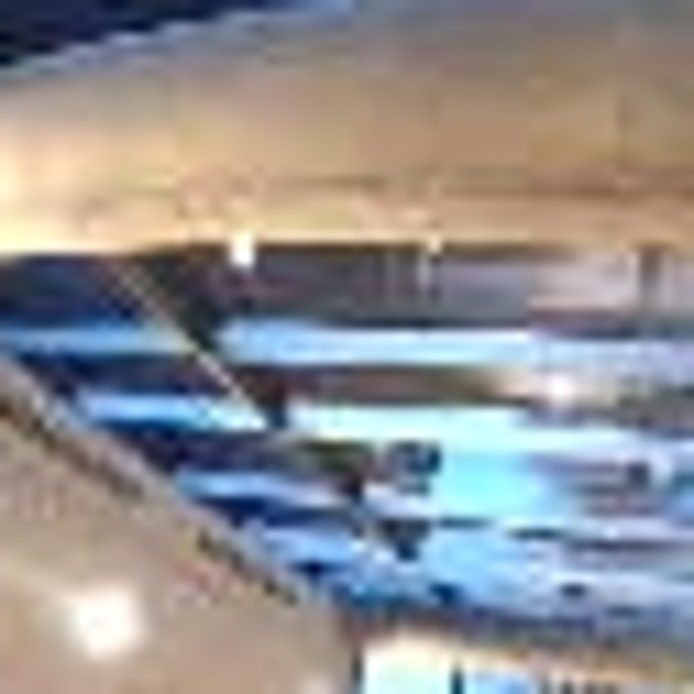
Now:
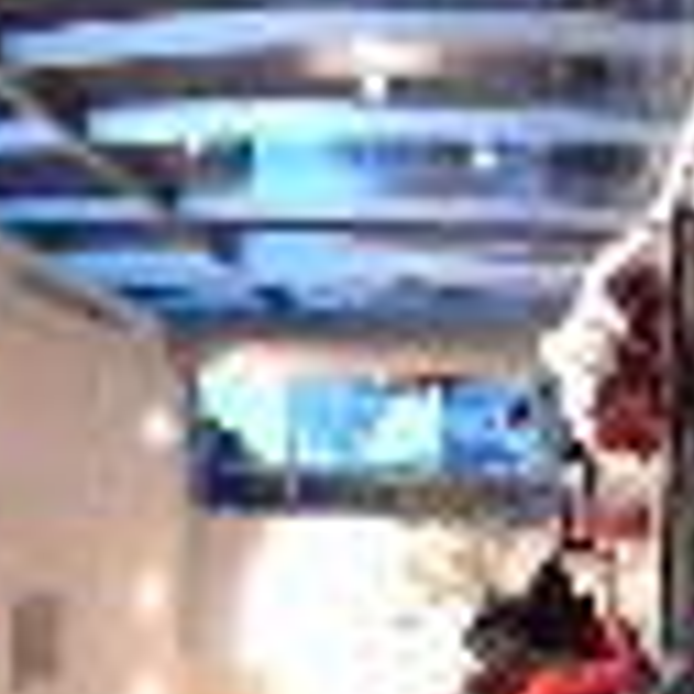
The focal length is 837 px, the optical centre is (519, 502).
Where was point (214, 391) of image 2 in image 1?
[378, 674]
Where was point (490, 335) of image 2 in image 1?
[653, 652]
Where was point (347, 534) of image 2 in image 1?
out of view
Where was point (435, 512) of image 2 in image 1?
out of view
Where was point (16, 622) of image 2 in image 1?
out of view
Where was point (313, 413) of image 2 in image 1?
out of view
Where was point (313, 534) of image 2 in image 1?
out of view
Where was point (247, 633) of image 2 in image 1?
out of view
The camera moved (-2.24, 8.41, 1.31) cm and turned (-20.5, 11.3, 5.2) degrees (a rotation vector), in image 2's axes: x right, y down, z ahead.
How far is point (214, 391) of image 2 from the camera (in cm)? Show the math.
Same point in image 1: (378, 674)
Lens distortion: too large to triangulate
Estimated depth ≈ 644.9 cm
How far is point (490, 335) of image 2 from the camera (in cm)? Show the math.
Same point in image 1: (653, 652)
Lens distortion: small
Without the rotation = (653, 652) rotated by (20.5, -11.3, -5.2) degrees = (485, 344)
Shift in y = 344 − 335 = 9 px, too small to triangulate
Estimated depth ≈ 619.0 cm
